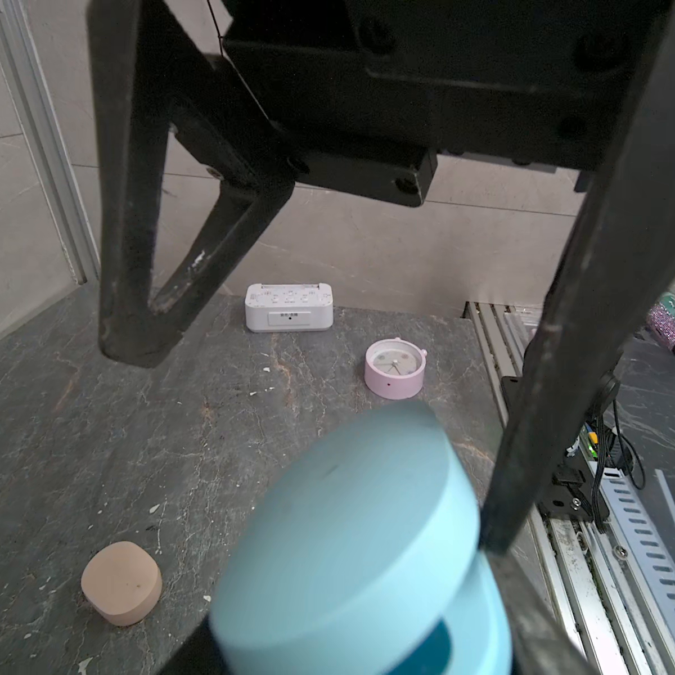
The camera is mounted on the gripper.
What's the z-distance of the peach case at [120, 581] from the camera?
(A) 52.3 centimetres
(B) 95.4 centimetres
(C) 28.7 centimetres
(C)
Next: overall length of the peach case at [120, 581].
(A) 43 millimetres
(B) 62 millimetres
(B)
